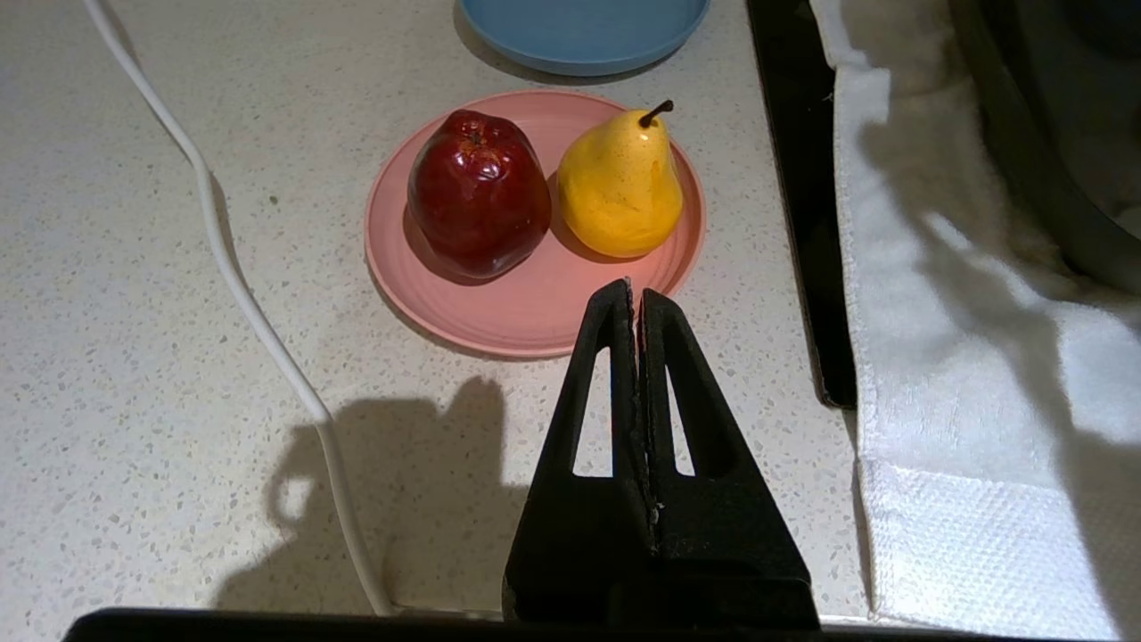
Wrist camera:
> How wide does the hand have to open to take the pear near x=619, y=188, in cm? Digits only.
6.2
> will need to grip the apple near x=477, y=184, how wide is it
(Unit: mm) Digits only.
65
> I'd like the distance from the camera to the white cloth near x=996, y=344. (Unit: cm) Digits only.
30.8
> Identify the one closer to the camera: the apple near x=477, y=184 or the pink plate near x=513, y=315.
apple
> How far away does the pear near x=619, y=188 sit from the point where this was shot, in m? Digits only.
0.286
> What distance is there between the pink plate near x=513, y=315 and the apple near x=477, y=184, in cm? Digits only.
7.7
